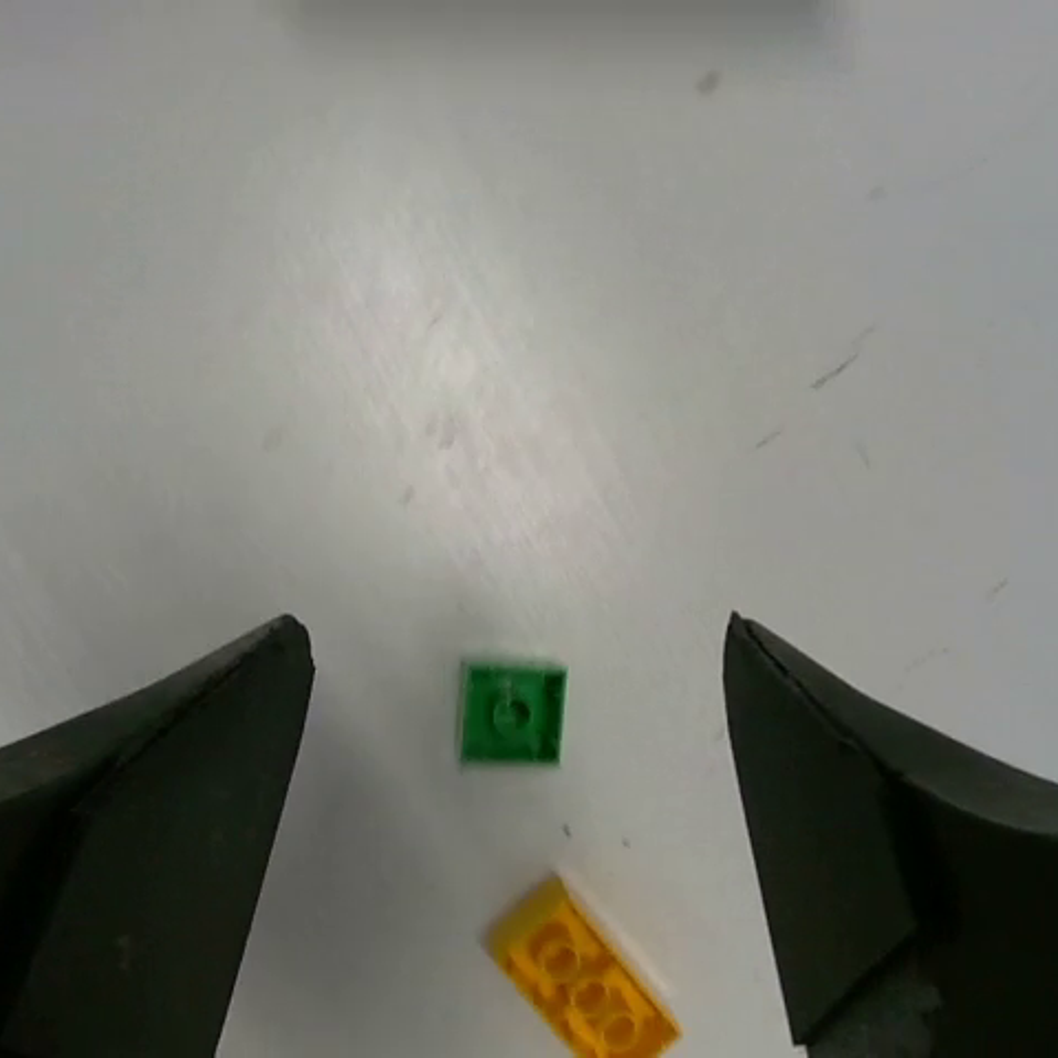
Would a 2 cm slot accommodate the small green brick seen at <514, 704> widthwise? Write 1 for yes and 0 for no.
0
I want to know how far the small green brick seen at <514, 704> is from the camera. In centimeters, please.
Roughly 27.6 cm from the viewpoint.
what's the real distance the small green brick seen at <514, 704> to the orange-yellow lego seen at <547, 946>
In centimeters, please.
Approximately 8.1 cm.
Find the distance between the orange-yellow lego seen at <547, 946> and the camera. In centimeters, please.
28.0 cm, roughly.
